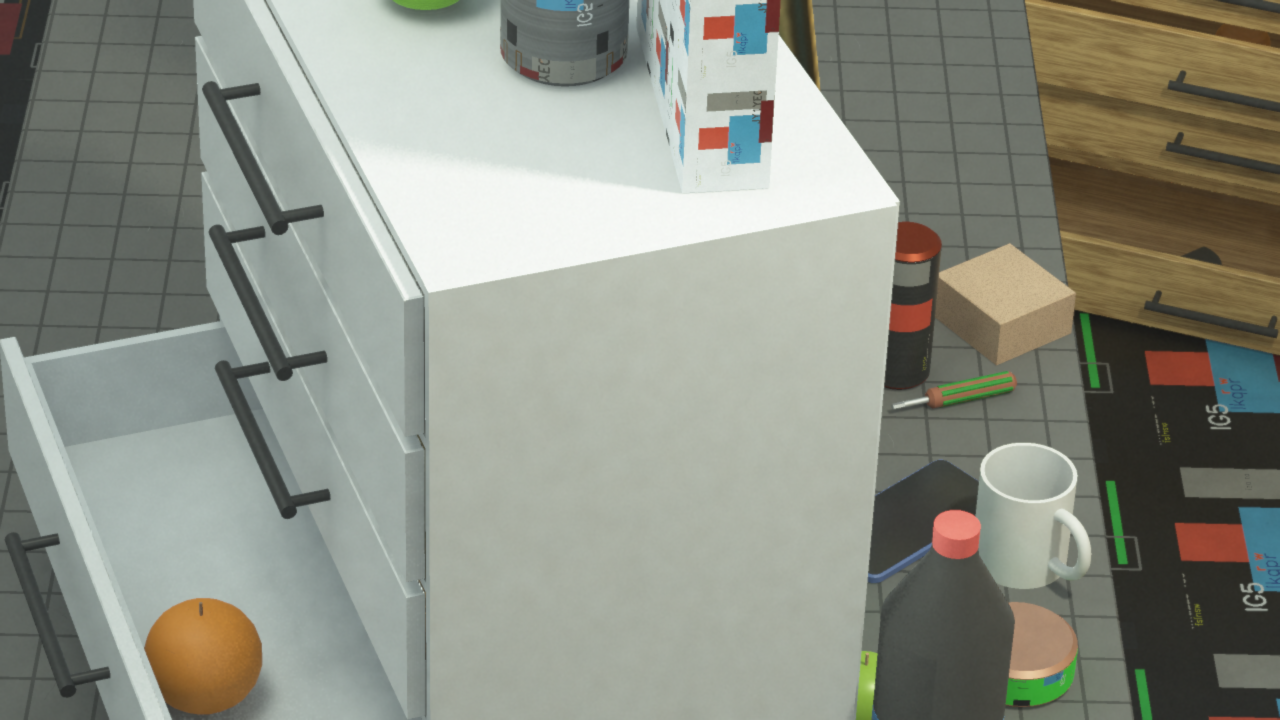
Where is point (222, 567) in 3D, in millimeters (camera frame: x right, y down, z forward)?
(-294, 146, 2727)

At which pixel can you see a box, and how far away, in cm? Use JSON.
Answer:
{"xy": [1004, 304], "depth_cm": 314.7}

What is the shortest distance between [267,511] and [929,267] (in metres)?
0.594

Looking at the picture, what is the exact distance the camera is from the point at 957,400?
309.9 cm

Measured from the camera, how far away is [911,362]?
310.2 cm

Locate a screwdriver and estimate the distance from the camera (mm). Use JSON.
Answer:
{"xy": [964, 391], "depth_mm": 3099}

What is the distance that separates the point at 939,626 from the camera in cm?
250.2

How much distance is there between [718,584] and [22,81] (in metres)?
2.821

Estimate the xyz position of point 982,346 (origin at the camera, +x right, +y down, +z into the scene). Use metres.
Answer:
(0.279, -0.011, 3.158)

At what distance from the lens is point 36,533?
2945 mm

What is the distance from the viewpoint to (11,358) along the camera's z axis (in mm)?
2749

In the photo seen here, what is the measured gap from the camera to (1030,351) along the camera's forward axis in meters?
3.169

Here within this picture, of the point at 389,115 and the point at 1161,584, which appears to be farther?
the point at 1161,584

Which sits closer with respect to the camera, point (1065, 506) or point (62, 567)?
point (62, 567)

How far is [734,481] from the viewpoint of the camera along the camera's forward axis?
2.403 m

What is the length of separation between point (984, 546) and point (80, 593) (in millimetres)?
708

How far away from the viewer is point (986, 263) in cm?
319.3

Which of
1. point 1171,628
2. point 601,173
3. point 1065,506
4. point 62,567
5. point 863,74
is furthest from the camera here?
point 1171,628

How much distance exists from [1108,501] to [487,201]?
7.366ft
